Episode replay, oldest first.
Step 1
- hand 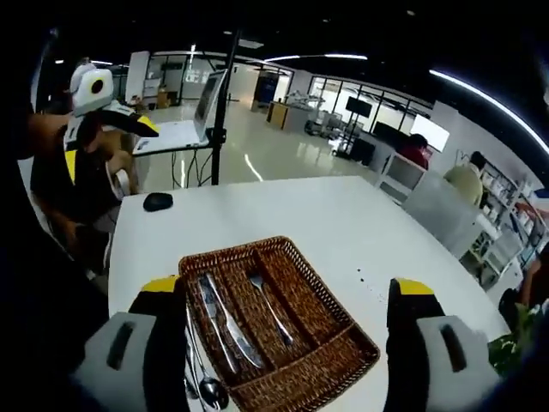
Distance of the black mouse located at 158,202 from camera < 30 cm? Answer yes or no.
No
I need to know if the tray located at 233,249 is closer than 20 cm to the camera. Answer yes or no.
No
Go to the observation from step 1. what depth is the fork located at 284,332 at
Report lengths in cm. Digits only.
27.0
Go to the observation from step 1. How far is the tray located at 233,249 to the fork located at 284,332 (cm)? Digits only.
19.9
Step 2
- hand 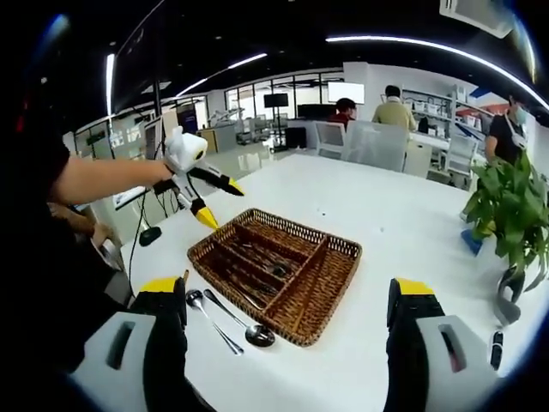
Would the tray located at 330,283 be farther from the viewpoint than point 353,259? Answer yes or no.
No
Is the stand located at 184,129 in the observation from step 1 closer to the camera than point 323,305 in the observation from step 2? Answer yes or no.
No
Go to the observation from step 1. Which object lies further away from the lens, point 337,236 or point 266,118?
point 266,118
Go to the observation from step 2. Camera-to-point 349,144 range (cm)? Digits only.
120.9
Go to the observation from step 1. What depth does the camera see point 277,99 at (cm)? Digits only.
605.2
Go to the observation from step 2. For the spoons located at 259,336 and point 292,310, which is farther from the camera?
point 292,310
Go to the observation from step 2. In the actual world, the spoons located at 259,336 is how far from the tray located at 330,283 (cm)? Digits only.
18.9
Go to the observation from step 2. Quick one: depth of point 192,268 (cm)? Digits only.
41.2
